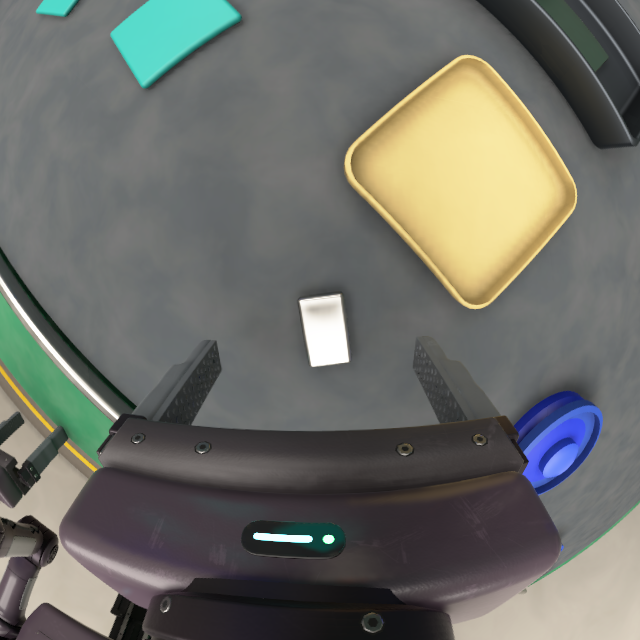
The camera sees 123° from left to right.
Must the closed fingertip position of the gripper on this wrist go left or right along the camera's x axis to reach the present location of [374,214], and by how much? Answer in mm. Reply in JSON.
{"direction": "right", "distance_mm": 36}

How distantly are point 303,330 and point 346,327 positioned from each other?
0.091ft

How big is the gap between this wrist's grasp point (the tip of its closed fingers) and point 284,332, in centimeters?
4.5

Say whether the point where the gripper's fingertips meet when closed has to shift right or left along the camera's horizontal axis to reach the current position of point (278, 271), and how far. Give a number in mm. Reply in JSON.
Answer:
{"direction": "left", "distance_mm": 24}

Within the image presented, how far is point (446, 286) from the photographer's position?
0.564 feet

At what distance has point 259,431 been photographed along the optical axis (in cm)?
7.4

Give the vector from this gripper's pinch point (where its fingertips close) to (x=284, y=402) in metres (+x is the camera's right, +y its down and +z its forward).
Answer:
(-0.025, 0.044, 0.057)

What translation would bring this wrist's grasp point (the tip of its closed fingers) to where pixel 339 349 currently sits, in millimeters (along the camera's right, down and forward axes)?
(15, 0, 32)

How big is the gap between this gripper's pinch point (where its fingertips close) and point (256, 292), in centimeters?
6.1

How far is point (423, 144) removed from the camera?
0.501 ft

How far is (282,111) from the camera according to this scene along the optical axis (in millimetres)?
151

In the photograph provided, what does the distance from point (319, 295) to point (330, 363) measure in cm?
4.7

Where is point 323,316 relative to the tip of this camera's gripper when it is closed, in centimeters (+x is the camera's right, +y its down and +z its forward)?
(0.5, -2.1, 2.4)

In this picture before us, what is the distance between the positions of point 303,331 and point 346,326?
2.8cm

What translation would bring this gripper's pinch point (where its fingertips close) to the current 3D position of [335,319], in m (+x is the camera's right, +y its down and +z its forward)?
(0.012, -0.020, 0.025)

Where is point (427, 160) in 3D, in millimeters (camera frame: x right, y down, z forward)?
(66, -98, 156)

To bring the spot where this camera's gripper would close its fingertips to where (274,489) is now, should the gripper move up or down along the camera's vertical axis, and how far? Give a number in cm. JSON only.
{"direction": "down", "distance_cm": 1.8}

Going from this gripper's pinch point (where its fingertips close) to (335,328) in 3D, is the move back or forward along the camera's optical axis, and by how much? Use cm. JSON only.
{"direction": "forward", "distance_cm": 2.7}

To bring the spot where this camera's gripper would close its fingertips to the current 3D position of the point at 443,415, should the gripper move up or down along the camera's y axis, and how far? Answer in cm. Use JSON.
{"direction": "down", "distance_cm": 2.1}

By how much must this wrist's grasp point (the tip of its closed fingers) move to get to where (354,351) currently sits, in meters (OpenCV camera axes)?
(0.026, 0.003, 0.041)
